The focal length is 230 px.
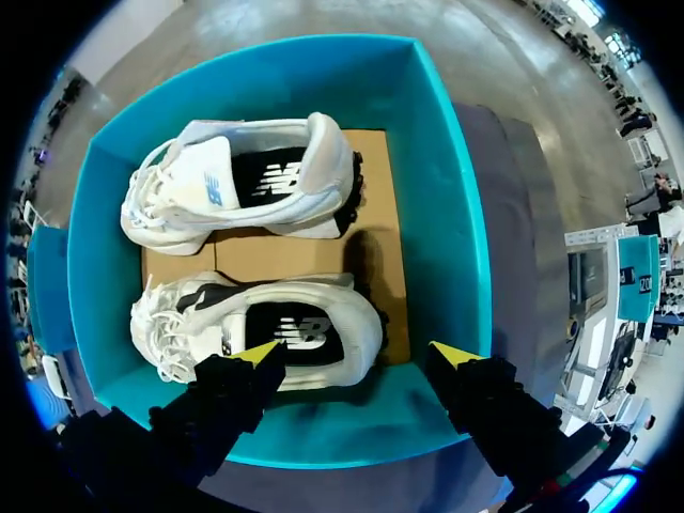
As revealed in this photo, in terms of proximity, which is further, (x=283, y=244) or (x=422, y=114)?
(x=283, y=244)

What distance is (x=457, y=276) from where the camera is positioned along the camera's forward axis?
127 millimetres

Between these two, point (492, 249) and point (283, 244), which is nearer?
point (283, 244)

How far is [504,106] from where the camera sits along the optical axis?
0.271 meters

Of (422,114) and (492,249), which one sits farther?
(492,249)

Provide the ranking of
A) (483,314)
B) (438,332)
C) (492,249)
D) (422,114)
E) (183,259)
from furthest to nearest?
(492,249) > (183,259) > (438,332) > (422,114) > (483,314)

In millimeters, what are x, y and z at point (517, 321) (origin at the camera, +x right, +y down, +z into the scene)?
(229, 83, 254)

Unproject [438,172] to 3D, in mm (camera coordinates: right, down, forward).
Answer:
(54, -59, 133)

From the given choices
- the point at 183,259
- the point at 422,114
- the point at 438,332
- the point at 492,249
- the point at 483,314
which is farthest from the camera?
the point at 492,249

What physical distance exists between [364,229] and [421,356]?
14.4 centimetres

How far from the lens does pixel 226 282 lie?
0.205 meters

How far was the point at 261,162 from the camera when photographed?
182 millimetres

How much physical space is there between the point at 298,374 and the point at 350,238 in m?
0.145

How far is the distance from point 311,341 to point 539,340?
34.5cm

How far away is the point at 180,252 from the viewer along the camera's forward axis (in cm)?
20.0

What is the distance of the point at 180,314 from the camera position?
13.9 cm

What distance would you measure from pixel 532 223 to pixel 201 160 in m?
0.408

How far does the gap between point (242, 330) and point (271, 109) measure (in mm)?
205

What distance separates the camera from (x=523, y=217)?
26.1 cm

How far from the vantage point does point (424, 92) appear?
120 mm

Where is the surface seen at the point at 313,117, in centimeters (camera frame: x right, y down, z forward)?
(-2.6, -8.7, 11.3)

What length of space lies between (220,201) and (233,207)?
1.1 cm

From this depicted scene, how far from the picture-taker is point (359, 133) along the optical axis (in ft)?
0.775
